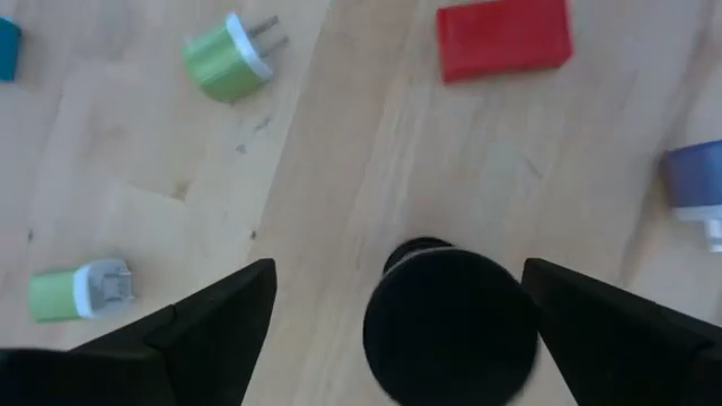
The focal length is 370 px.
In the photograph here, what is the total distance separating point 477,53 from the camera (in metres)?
0.172

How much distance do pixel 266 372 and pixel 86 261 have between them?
0.122 m

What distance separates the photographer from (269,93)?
19.9cm

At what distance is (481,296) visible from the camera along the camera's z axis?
8.9 cm

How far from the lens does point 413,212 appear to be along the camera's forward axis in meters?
0.188

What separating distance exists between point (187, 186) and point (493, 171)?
0.164 meters

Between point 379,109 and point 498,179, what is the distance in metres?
0.071

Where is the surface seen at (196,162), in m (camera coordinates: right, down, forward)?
(-0.092, -0.024, 0.202)

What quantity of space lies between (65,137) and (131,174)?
0.156 feet

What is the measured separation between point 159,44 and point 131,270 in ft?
0.423

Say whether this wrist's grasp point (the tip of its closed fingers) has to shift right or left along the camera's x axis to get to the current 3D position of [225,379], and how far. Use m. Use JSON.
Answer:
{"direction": "left", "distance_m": 0.040}

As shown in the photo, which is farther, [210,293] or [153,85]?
[153,85]

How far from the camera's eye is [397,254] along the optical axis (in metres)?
0.184

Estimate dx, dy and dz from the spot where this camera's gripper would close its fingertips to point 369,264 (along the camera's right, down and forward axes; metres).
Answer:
(-0.007, 0.011, 0.080)

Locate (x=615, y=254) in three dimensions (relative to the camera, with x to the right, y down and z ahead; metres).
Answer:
(0.123, 0.023, 0.177)

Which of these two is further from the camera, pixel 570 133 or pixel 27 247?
pixel 27 247

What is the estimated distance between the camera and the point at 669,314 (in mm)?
70

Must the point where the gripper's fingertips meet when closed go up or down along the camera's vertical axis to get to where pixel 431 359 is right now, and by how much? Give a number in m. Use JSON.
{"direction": "down", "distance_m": 0.018}

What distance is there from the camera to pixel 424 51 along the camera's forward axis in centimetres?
19.0

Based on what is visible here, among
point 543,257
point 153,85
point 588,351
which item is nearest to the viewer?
point 588,351

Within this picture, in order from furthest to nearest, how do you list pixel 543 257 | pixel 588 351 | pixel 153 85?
pixel 153 85 → pixel 543 257 → pixel 588 351

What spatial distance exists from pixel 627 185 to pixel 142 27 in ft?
0.902

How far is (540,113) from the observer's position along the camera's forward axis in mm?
183

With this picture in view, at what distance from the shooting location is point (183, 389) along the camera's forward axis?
6.3cm

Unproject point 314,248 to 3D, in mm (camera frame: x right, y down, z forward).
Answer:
(-26, 22, 193)

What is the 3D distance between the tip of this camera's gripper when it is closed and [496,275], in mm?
30

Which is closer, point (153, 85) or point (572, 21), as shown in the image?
point (572, 21)
